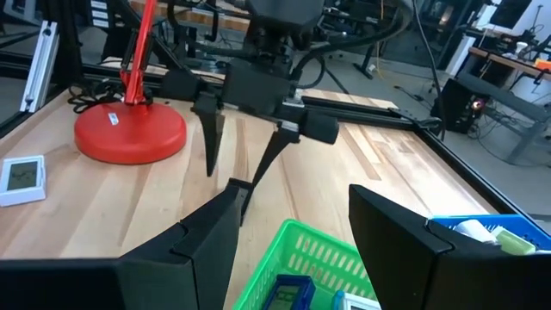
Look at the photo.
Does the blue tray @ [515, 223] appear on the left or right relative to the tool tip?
From what I can see, right.
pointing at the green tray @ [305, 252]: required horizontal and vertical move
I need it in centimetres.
Just 1.8 centimeters to the right and 12.6 centimeters down.
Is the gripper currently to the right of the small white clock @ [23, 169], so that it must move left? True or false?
true
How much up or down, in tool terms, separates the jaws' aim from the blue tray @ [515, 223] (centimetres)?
It's 14.7 centimeters down.
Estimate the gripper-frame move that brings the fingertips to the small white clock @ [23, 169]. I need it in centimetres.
In the end effector's own frame, reaching the small white clock @ [23, 169] takes a move of 28.4 centimeters to the left, 6.8 centimeters down and 18.0 centimeters forward.
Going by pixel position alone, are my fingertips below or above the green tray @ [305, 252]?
In the picture, the fingertips are above the green tray @ [305, 252].
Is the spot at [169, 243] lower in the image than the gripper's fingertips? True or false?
True.
